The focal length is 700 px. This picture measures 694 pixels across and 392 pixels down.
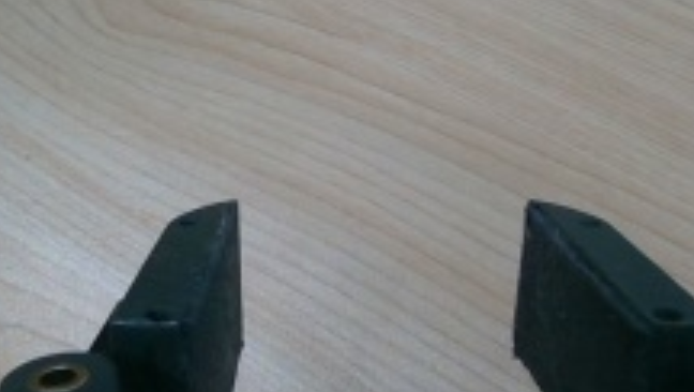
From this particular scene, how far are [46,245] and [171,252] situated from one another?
0.321 feet

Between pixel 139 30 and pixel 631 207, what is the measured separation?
15.4 centimetres

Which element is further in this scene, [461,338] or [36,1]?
[36,1]

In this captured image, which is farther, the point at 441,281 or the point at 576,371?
the point at 441,281

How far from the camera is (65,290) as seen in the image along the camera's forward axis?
0.531ft

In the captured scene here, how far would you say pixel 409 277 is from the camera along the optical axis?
16.7cm

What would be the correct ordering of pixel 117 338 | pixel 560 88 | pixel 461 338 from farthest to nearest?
1. pixel 560 88
2. pixel 461 338
3. pixel 117 338

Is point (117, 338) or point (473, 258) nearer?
point (117, 338)

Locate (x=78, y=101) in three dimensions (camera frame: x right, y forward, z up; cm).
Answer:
(-7.8, 20.0, 2.7)

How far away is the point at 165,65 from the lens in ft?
0.690

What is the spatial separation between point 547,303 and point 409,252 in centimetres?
8.1

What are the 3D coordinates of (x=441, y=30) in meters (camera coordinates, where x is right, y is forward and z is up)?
(0.030, 0.224, 0.052)

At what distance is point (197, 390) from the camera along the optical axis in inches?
2.88

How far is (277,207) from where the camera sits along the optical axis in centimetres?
17.9

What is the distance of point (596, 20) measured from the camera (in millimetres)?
230

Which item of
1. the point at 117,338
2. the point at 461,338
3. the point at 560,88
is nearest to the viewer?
the point at 117,338

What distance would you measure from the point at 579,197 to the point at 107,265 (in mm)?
121

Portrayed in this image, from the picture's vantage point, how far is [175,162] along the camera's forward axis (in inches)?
7.37

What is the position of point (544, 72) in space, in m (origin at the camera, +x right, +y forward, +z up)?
(0.059, 0.213, 0.037)

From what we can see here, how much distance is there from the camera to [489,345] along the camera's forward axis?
0.157 meters

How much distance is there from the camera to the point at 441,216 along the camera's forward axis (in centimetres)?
17.9

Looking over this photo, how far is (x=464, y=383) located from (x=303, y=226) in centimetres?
5.5

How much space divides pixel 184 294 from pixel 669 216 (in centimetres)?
14.6
